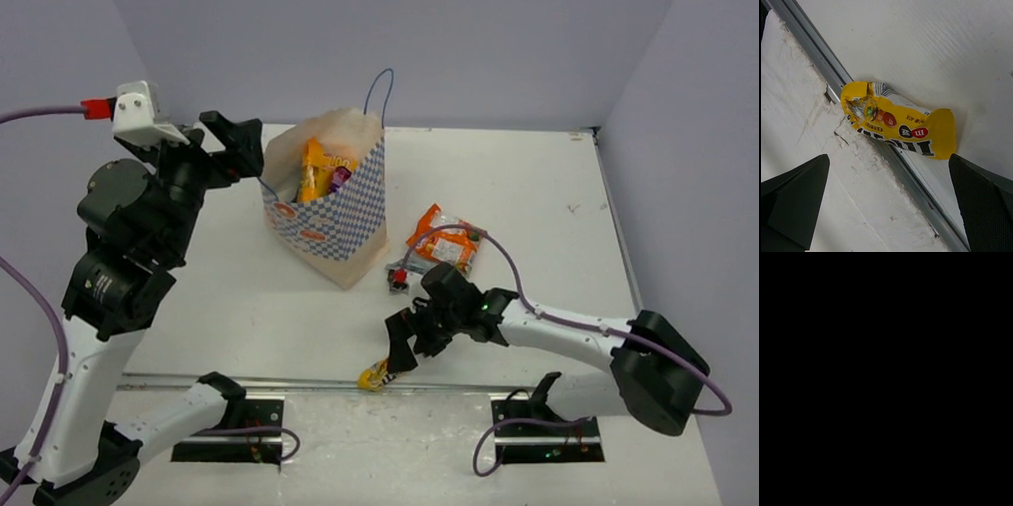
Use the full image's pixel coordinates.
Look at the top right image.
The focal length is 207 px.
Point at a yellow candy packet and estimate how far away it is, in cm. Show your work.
Location: (896, 126)
Endpoints: (890, 144), (907, 100)
Size in the image = √((907 - 890)² + (144 - 100)²) = 47 px
Real size ≈ 3.9 cm
Depth = focal length · real size / size in the image = 207 · 3.9 / 47 = 17.2 cm
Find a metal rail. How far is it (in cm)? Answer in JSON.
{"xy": [917, 188], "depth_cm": 21.0}
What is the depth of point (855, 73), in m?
0.21
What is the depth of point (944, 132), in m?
0.14
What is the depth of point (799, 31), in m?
0.24
